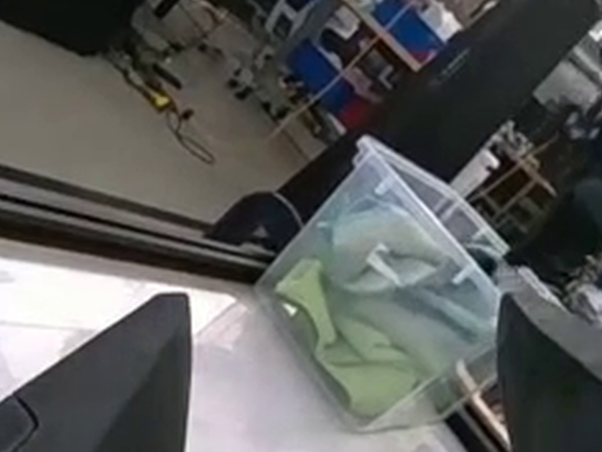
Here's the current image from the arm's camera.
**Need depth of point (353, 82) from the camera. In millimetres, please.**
5070

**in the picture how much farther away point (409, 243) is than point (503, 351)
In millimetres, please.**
505

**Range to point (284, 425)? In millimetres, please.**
545

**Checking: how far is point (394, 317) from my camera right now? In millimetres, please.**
617

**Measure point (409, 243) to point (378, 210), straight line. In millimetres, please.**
35

